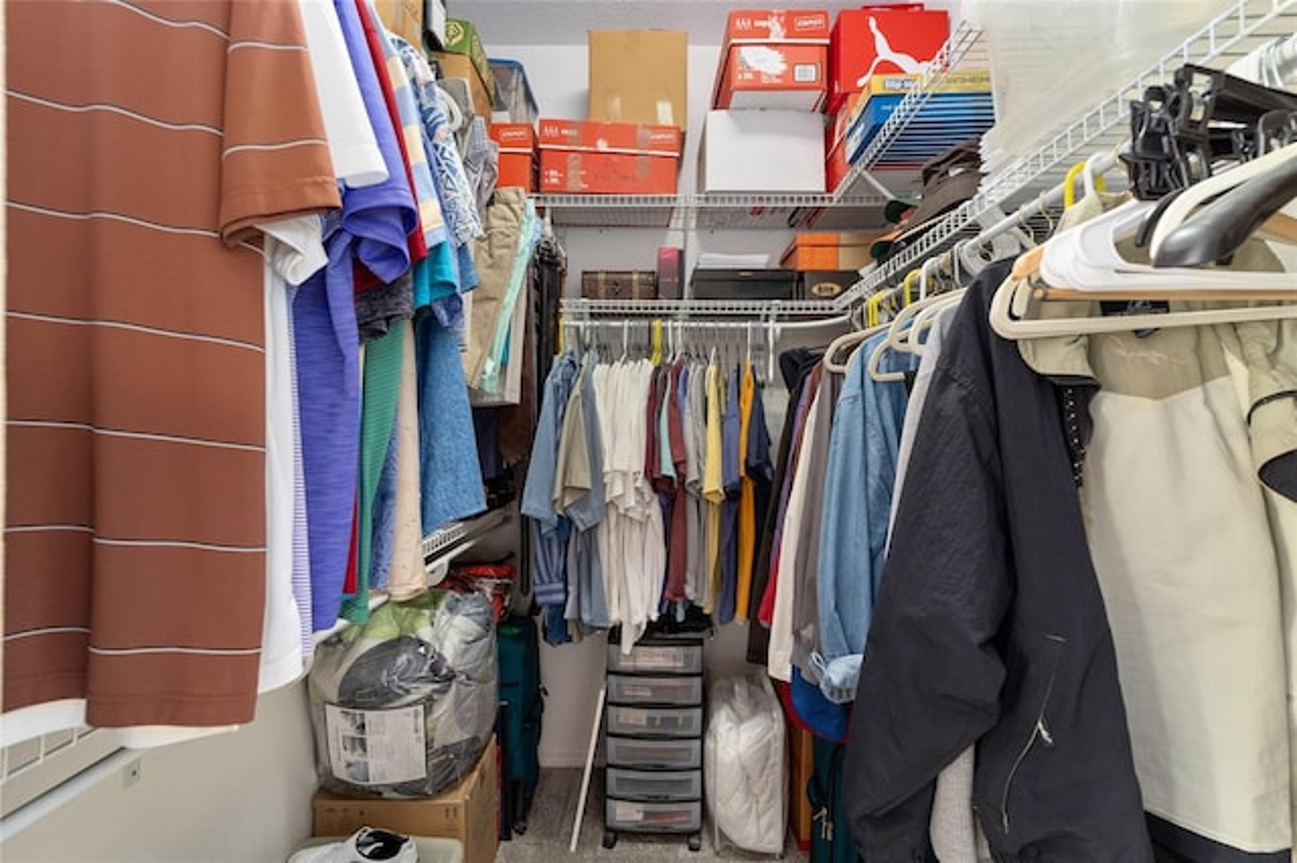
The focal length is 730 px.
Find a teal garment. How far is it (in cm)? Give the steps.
Position in the image: (373, 450)
Endpoints: (353, 622), (394, 327)
Apparent size = sqrt((394 - 353)^2 + (622 - 327)^2) = 298 px
Real size: about 50.0 cm
Distance = focal length * real size / apparent size = 730 * 50.0 / 298 = 122.5 cm
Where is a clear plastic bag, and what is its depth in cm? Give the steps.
Position in the image: (406, 697)
Endpoints: (337, 793), (479, 594)
Apparent size = sqrt((479 - 337)^2 + (793 - 594)^2) = 244 px
Real size: about 59.3 cm
Distance = focal length * real size / apparent size = 730 * 59.3 / 244 = 177.4 cm
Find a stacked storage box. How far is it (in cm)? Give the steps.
Position in the image: (655, 738)
Endpoints: (651, 831), (659, 637)
Apparent size = sqrt((659 - 651)^2 + (831 - 637)^2) = 194 px
Real size: about 62.6 cm
Distance = focal length * real size / apparent size = 730 * 62.6 / 194 = 235.6 cm
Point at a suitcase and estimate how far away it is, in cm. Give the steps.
Position in the image: (519, 718)
Endpoints: (519, 614), (519, 833)
Apparent size = 833 - 614 = 219 px
Real size: about 72.8 cm
Distance = focal length * real size / apparent size = 730 * 72.8 / 219 = 242.7 cm
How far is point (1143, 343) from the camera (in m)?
1.056
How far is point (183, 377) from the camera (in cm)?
88.7
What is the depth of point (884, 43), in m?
2.326
